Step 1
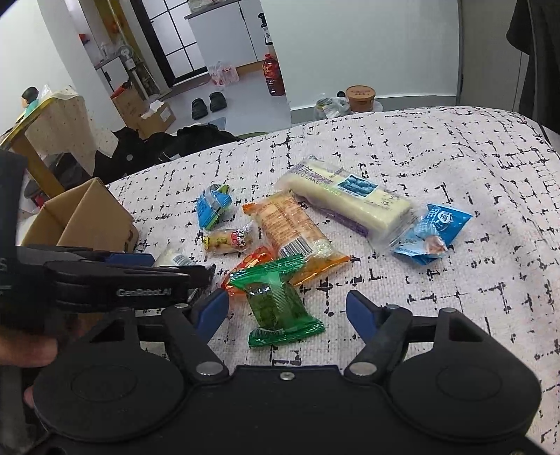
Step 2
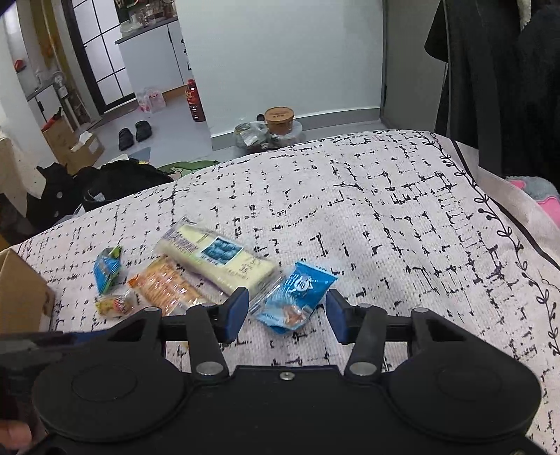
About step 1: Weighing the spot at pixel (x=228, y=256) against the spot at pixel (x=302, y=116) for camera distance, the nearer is the spot at pixel (x=228, y=256).
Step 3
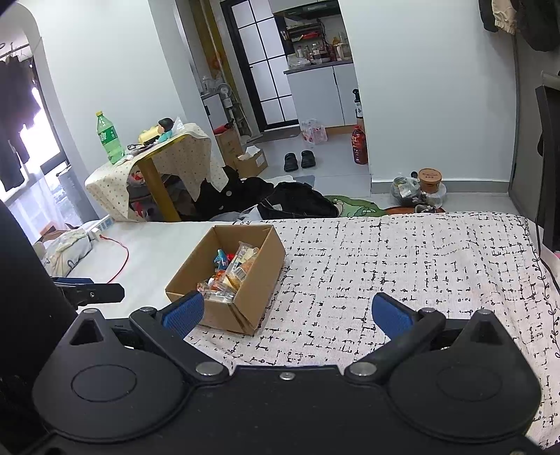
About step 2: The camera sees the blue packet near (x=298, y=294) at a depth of 17.9 centimetres.
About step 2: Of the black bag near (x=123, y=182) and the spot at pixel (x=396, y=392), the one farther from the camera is the black bag near (x=123, y=182).
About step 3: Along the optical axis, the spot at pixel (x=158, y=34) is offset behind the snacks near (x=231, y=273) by 74.3 centimetres.
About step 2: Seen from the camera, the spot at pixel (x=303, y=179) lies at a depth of 27.5 centimetres.
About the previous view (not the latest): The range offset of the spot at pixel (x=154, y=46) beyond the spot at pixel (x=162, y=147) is 21.5 centimetres.
